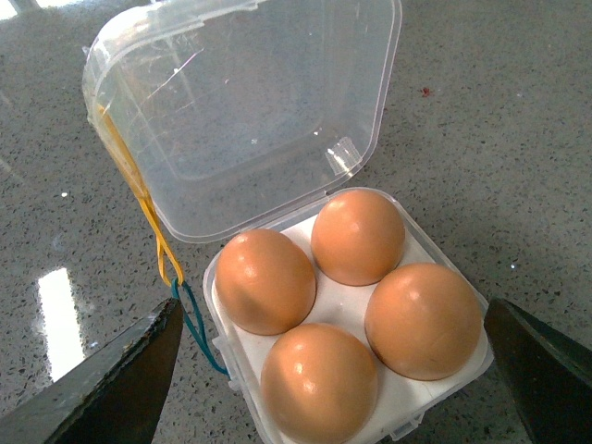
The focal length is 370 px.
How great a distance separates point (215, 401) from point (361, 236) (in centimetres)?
10.0

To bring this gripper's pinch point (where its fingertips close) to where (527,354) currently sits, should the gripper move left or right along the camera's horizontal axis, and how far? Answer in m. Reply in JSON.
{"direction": "right", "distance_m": 0.045}

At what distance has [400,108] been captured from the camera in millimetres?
283

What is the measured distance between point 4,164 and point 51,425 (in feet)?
1.02

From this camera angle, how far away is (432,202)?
0.22m

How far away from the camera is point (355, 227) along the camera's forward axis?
0.495 feet

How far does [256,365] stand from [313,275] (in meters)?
0.04

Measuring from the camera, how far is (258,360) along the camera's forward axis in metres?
0.15

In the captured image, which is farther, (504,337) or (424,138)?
(424,138)

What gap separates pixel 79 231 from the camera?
0.24 meters

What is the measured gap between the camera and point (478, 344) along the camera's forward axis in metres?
0.13

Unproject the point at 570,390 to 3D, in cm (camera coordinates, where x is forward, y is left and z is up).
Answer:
(7.3, -5.5, -3.3)

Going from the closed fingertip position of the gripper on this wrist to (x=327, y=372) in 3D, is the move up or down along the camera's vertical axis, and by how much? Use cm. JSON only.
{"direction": "down", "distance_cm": 2.4}

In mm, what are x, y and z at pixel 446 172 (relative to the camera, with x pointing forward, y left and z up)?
(237, -97, 35)

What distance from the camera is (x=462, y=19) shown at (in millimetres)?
357

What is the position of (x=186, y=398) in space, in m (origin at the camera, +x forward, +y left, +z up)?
(0.169, 0.051, -0.079)

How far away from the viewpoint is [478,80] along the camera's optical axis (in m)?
0.29

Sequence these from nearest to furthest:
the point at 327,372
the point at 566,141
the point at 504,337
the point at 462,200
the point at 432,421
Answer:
1. the point at 504,337
2. the point at 327,372
3. the point at 432,421
4. the point at 462,200
5. the point at 566,141

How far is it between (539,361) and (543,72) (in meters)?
0.30

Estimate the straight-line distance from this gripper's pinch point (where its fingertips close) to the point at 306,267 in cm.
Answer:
5.5

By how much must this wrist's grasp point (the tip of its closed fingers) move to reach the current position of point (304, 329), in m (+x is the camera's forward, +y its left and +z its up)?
(0.031, 0.005, -0.014)

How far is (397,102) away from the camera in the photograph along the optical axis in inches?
11.38

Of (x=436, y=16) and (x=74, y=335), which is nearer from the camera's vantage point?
(x=74, y=335)

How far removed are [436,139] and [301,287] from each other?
0.17 m

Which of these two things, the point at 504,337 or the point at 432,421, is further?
the point at 432,421

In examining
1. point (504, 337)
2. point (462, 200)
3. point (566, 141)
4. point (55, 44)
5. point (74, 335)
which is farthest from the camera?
point (55, 44)

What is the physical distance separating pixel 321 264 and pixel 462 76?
0.764 feet
